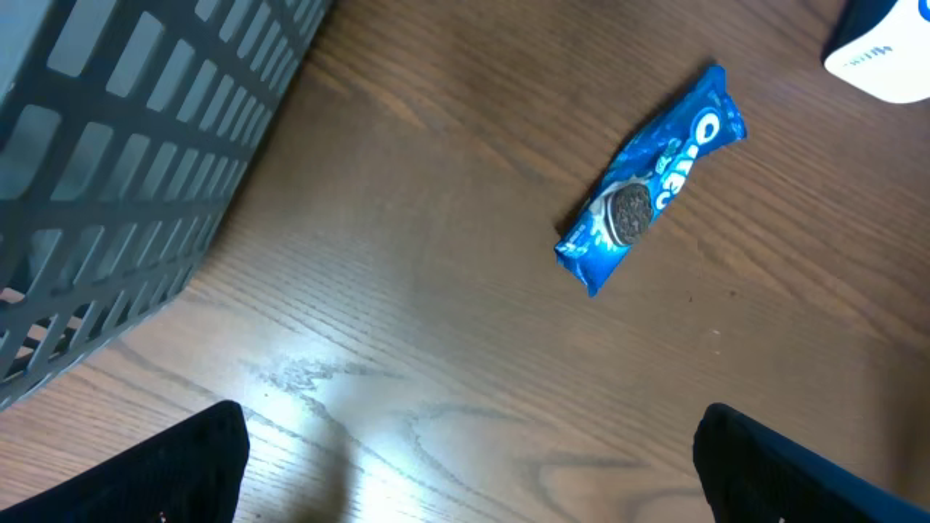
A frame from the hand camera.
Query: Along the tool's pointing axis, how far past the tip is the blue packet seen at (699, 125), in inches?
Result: ~11.0 in
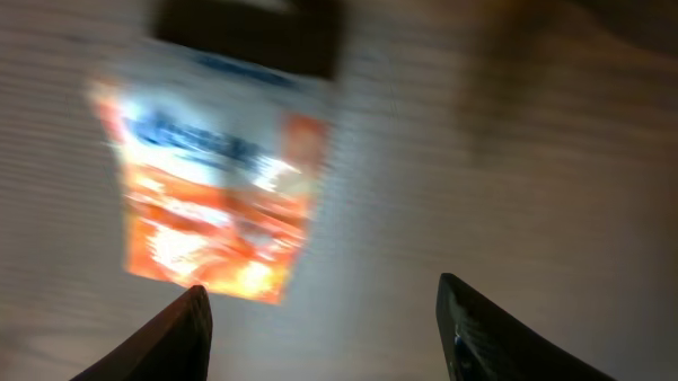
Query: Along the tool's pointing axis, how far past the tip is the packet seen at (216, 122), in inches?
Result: ~0.3 in
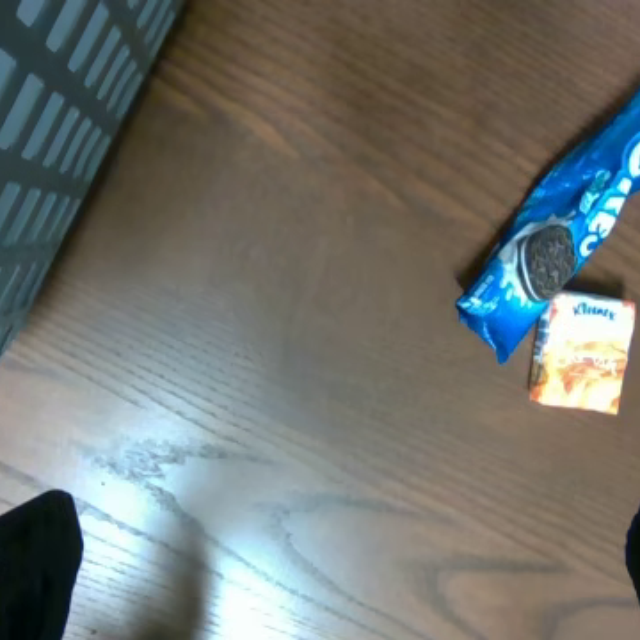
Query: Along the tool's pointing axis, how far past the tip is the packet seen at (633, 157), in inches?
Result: ~10.9 in
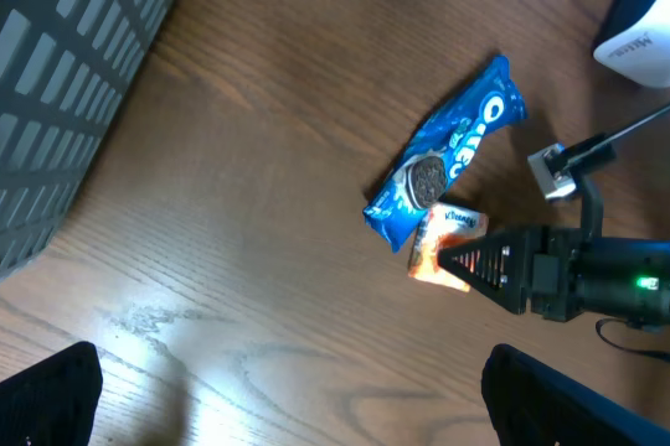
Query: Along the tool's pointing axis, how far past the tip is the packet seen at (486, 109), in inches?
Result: ~10.8 in
